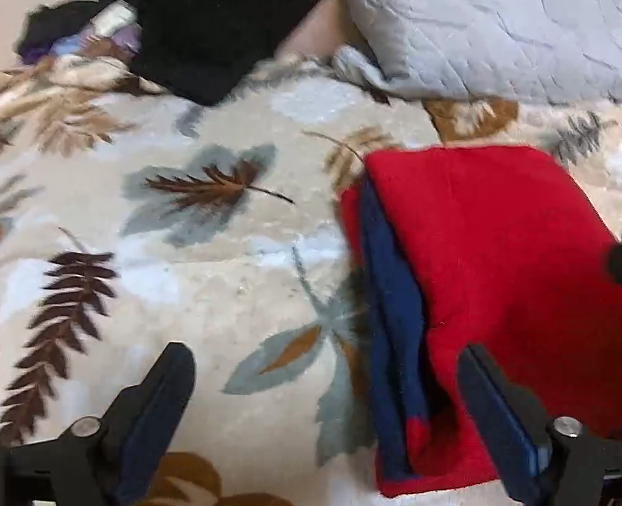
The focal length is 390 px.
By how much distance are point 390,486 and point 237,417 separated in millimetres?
90

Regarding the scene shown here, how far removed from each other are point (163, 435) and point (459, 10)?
19.04 inches

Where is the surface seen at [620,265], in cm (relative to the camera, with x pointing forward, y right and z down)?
(13.0, 13.4, 0.7)

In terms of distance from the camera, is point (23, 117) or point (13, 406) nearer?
point (13, 406)

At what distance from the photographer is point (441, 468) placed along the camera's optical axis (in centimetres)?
14.2

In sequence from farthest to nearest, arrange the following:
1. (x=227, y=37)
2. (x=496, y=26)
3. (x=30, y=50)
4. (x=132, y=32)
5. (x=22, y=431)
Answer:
(x=30, y=50), (x=132, y=32), (x=227, y=37), (x=496, y=26), (x=22, y=431)

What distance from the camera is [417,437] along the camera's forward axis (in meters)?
0.155

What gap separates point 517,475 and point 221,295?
0.217 m

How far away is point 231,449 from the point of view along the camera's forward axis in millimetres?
186

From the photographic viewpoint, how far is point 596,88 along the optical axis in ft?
1.336

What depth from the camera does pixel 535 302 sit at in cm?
18.8

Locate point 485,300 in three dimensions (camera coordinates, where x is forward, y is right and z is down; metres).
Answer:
(0.194, 0.094, 0.026)

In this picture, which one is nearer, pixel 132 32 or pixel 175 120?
pixel 175 120

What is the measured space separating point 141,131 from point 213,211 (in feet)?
0.554

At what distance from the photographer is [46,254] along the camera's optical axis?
25.3 cm

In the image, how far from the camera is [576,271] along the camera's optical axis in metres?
0.189

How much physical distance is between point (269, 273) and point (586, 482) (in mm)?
234

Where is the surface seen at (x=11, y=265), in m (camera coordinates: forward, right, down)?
(0.240, -0.236, 0.012)

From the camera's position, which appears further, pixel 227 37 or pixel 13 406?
pixel 227 37

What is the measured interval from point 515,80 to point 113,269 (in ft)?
1.552

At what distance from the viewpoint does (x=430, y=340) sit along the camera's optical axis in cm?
18.1

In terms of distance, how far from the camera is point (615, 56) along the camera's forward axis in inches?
15.40

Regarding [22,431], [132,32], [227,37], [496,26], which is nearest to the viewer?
[22,431]
